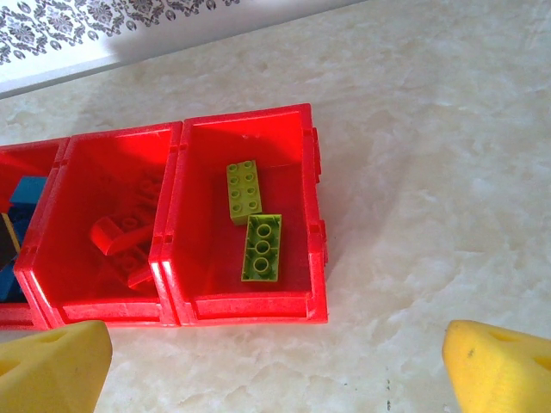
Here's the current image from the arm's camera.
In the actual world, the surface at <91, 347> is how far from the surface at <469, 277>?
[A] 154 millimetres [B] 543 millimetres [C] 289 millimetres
[C] 289 millimetres
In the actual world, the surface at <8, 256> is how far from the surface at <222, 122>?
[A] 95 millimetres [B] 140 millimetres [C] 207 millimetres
[C] 207 millimetres
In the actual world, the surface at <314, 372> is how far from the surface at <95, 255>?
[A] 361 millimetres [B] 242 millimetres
[B] 242 millimetres
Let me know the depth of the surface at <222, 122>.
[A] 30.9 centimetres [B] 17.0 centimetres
[A] 30.9 centimetres
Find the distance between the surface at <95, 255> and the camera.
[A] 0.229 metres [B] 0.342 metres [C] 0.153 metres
[B] 0.342 metres
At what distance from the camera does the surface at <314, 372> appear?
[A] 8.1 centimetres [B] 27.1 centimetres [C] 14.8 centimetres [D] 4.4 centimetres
[B] 27.1 centimetres
